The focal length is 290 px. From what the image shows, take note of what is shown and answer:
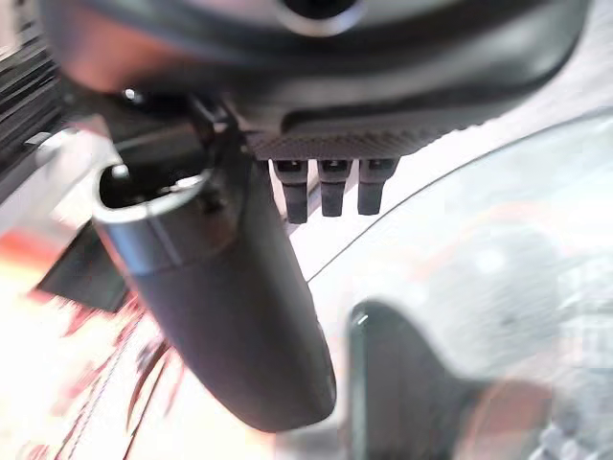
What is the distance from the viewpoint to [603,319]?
152 mm

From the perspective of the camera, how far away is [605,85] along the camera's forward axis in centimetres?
45.8

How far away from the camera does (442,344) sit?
226 millimetres

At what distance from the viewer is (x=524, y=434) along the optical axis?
0.529 feet

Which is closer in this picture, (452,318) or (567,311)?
(567,311)

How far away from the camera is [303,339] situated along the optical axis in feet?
0.281

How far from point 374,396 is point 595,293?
6.37 inches

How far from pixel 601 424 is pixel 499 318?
2.88 inches

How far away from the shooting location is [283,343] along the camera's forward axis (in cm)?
8.0

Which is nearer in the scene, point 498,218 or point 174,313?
point 174,313

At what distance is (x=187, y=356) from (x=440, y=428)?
0.196m

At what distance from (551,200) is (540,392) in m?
0.124

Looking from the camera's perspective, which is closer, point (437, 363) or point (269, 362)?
point (269, 362)

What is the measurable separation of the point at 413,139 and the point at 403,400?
0.218 metres

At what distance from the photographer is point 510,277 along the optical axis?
0.205m

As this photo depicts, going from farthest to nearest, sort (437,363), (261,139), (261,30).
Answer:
(437,363) → (261,139) → (261,30)

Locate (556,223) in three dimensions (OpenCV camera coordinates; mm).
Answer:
(165, -10, 189)

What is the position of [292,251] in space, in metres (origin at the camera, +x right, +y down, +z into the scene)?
(-0.004, 0.004, 0.082)

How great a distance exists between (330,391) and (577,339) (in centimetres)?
15.2

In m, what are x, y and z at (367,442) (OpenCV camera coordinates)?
(0.045, 0.148, 0.210)

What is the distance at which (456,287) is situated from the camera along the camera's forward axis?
0.785 ft

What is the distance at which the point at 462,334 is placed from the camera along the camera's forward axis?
0.219 meters

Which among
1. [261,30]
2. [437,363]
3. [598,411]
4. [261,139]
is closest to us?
[261,30]
